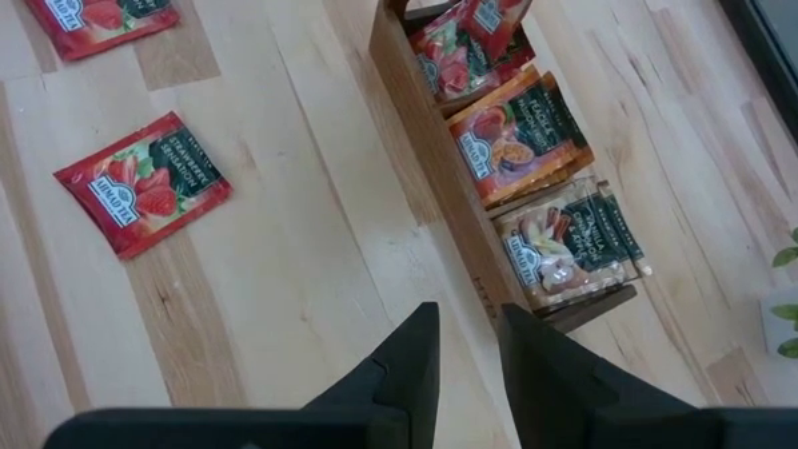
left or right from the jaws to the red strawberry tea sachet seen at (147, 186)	Left.
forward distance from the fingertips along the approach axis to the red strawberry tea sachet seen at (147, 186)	16.0 cm.
